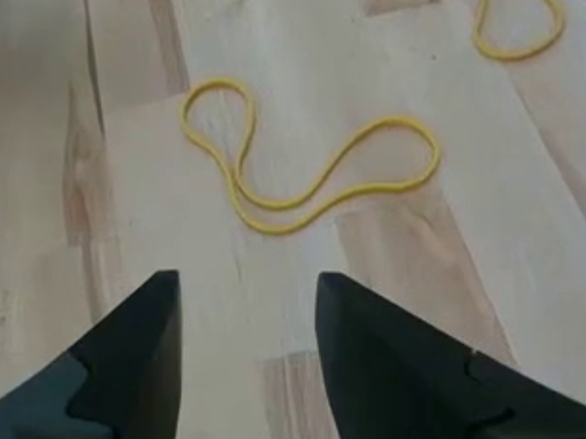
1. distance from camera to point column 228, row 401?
22 centimetres
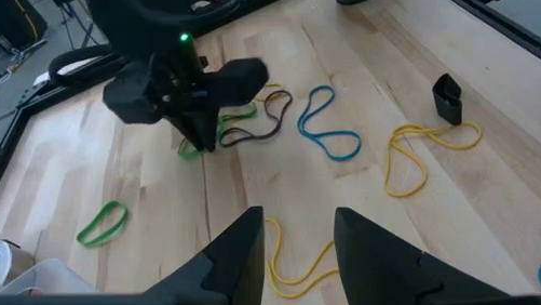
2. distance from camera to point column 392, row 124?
35 centimetres
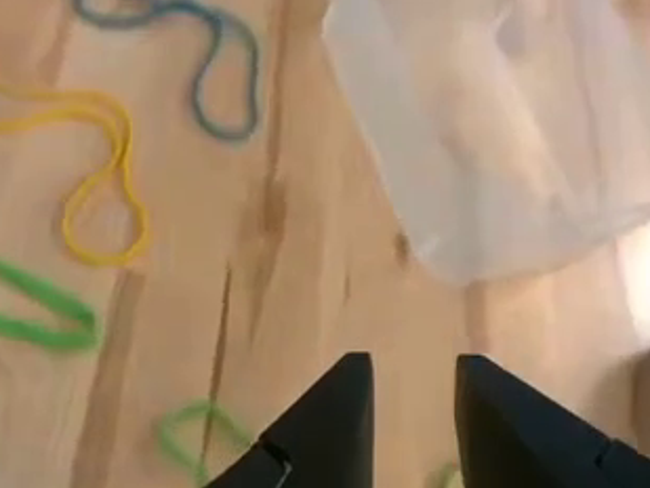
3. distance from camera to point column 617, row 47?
50 centimetres
